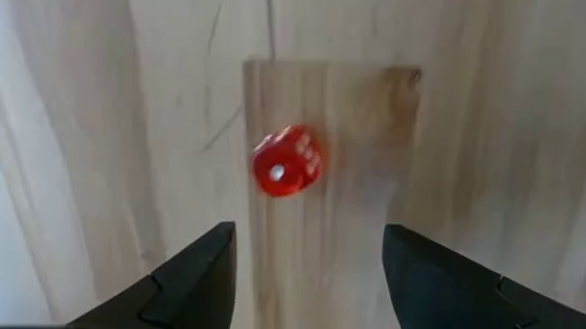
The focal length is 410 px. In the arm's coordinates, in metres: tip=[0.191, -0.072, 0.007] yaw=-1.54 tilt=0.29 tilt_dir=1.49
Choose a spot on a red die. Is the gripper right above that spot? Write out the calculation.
Red die: pixel (286, 156)
Spot straight below the gripper: (317, 231)
Offset right in the image ~ -0.006 m
Offset up in the image ~ 0.025 m
Image right, in the arm's axes = (cos(yaw), sin(yaw)) = (cos(-1.54), sin(-1.54)) = (0.031, -1.000)
Image up, in the arm's axes = (-sin(yaw), cos(yaw)) = (1.000, 0.031)
Move = offset right * image right + offset up * image up = -0.006 * (0.031, -1.000) + 0.025 * (1.000, 0.031) = (0.025, 0.007) m
Target = tip + move = (0.191, -0.072) + (0.025, 0.007) = (0.216, -0.065) m
Length of the move = sqrt(0.025**2 + 0.007**2) = 0.026 m
Lined up (within 0.02 m)? 0.026 >= 0.02, so no
